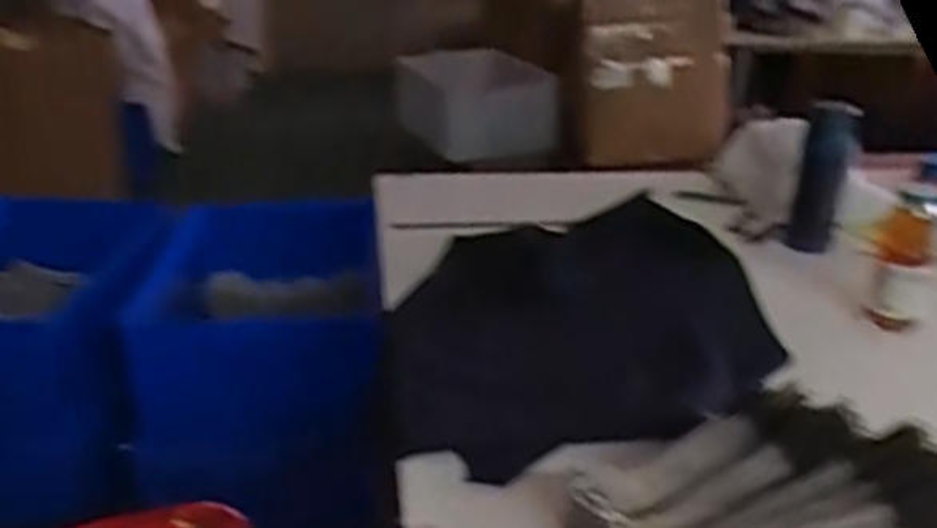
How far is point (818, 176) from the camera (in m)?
1.185
